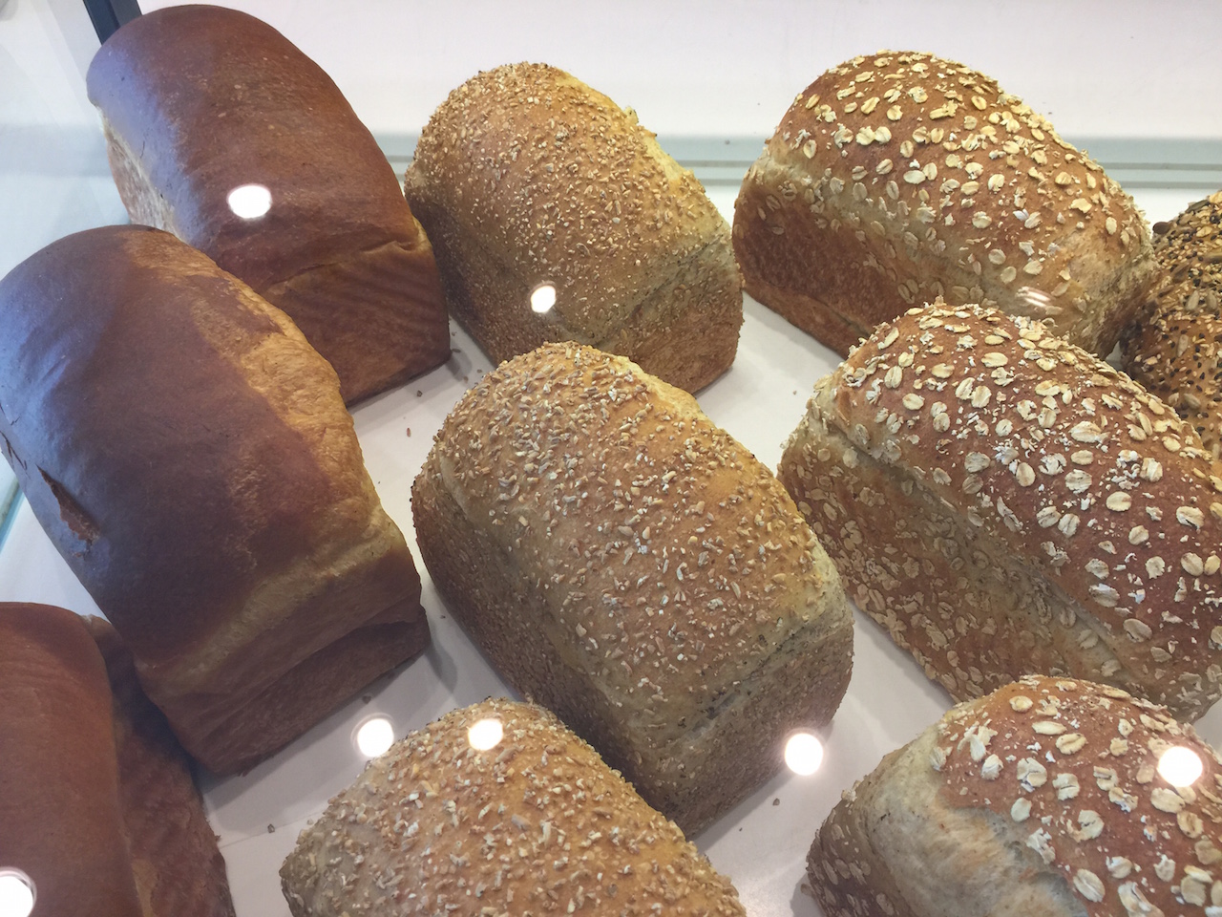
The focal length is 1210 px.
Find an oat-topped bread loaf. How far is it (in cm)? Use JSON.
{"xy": [632, 575], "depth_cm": 45.6}
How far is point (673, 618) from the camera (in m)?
0.452
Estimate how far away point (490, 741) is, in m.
0.438
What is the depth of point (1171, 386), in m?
0.580
